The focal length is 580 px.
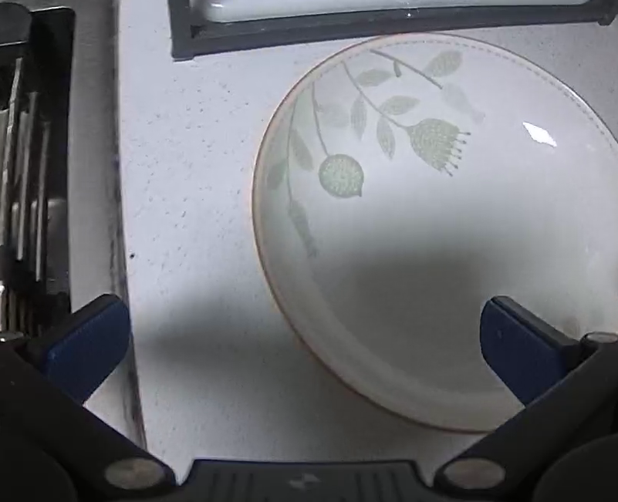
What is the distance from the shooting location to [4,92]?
289 mm

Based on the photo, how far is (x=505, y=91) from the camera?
266 mm

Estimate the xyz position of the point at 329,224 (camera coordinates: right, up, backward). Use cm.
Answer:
(0.9, 1.1, -25.1)

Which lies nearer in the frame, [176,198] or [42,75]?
[176,198]

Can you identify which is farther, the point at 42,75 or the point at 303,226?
the point at 42,75

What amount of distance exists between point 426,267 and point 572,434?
0.182 meters

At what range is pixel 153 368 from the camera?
223mm

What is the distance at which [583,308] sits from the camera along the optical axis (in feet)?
0.796

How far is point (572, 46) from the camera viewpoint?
0.321 meters

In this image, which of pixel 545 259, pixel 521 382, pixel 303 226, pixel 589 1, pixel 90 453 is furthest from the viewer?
pixel 589 1

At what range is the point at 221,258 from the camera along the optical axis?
243 mm

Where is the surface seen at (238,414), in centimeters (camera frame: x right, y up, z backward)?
(-2.8, -6.5, -22.1)

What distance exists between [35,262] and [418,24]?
9.31 inches

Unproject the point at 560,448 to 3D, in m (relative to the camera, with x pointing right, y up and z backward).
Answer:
(0.034, -0.028, -0.071)

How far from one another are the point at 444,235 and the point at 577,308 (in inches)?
2.83

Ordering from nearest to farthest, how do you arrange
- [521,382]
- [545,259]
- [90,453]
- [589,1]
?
[90,453]
[521,382]
[545,259]
[589,1]

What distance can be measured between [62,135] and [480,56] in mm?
212

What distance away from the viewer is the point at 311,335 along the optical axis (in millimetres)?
206

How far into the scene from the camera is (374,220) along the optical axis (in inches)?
10.15

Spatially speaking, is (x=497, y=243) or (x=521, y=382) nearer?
(x=521, y=382)

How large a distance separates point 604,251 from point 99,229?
0.229m

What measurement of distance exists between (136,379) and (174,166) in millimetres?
97

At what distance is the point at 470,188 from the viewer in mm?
270
